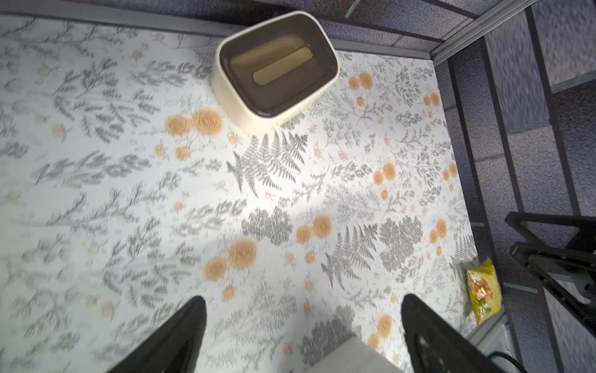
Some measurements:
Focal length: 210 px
1. Is the dark brown slotted lid located at the right of the gripper, in this picture? Write 1 for yes and 0 for no.
0
2. Compute the depth of the dark brown slotted lid in camera coordinates. Measure in centimeters.
31.0 cm
3. In the gripper's own coordinates, how far up or down is the dark brown slotted lid from its approach axis? Measure in centimeters.
10.1 cm up
